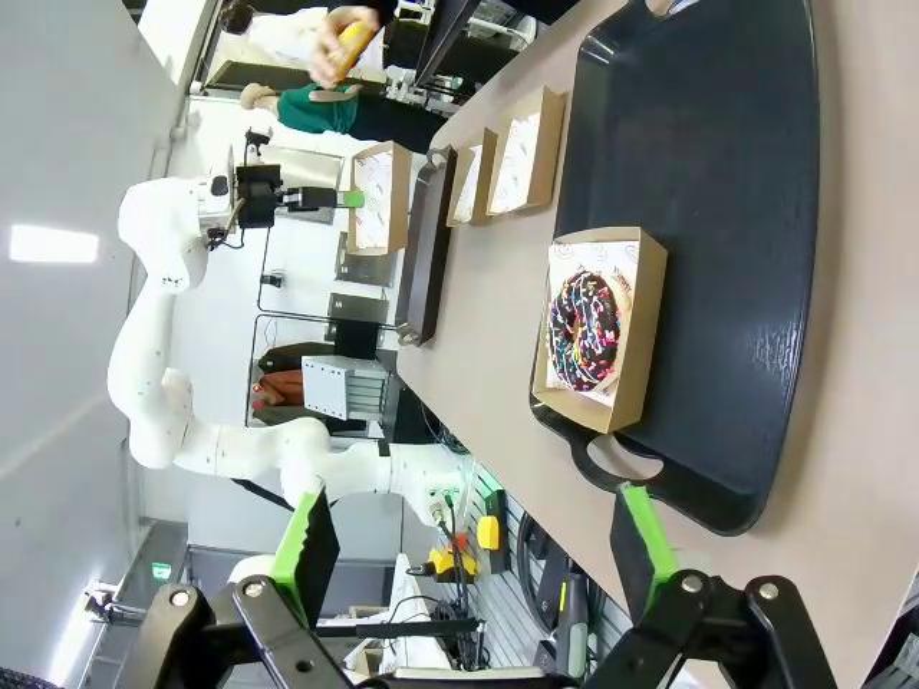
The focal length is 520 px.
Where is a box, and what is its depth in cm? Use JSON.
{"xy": [381, 168], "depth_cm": 65.8}
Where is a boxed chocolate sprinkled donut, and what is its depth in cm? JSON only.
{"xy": [605, 283], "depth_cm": 37.5}
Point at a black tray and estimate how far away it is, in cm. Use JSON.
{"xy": [694, 129], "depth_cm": 32.7}
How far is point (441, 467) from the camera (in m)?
1.112
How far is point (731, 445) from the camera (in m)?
0.279
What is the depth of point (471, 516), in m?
1.035
